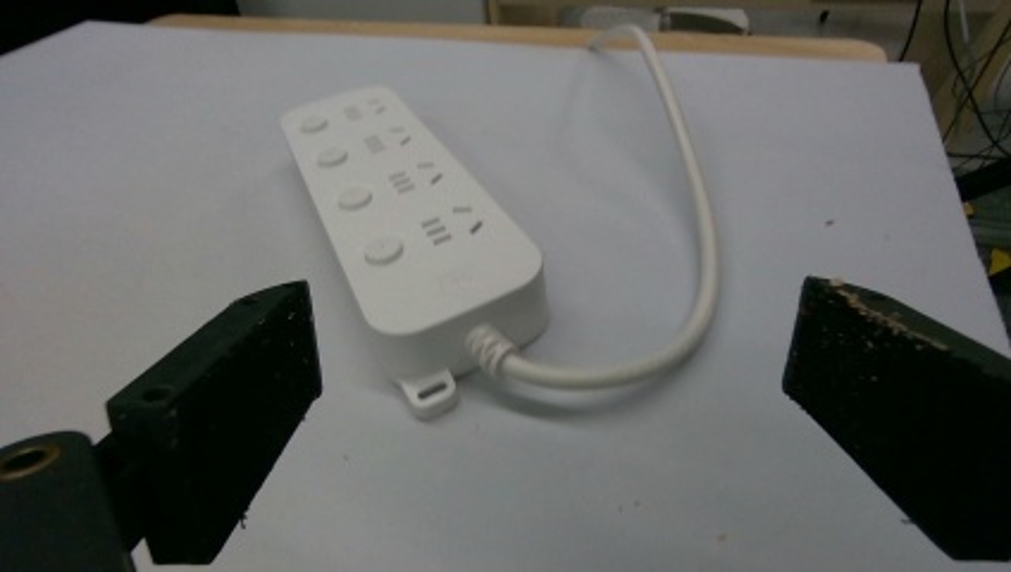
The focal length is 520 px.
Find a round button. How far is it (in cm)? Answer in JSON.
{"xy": [385, 249], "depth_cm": 19.6}
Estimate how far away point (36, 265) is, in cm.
26.7
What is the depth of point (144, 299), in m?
0.24
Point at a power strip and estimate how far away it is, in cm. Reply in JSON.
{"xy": [439, 258], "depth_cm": 19.1}
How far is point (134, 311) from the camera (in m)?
0.23
